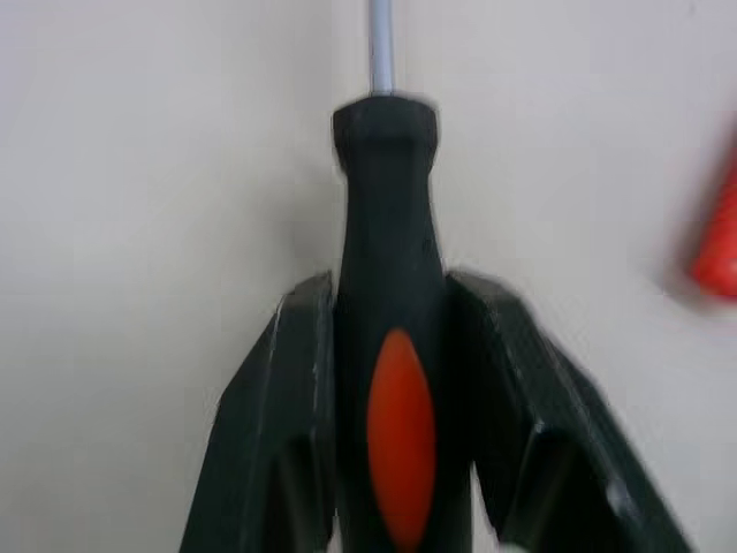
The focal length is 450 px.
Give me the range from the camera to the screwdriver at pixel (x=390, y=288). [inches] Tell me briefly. The screwdriver at pixel (x=390, y=288) has a depth from the camera of 3.0in.
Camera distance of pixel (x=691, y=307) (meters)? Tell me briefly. The camera sees pixel (x=691, y=307) at a depth of 0.111m.
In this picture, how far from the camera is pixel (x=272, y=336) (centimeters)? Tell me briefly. Seen from the camera, pixel (x=272, y=336) lies at a depth of 6.7cm.
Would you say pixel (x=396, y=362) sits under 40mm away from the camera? no
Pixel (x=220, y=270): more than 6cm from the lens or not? yes
